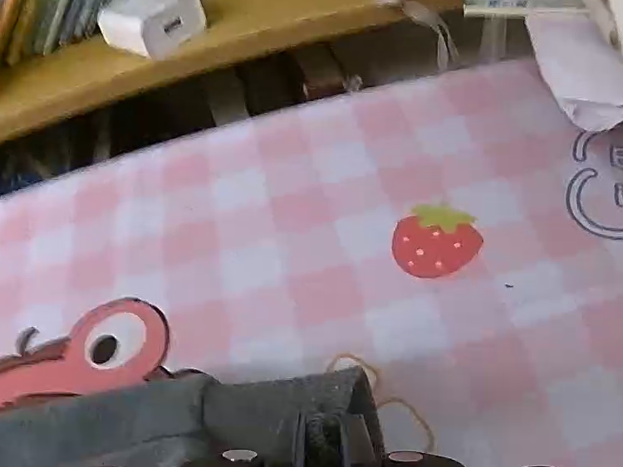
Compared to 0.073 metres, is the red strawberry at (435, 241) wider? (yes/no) no
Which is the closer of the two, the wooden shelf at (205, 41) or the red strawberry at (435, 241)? the red strawberry
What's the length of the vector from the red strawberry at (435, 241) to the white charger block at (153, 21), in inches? 7.6 inches
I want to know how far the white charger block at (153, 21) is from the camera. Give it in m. 0.307 metres
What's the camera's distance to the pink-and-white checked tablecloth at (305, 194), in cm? 28.3 centimetres
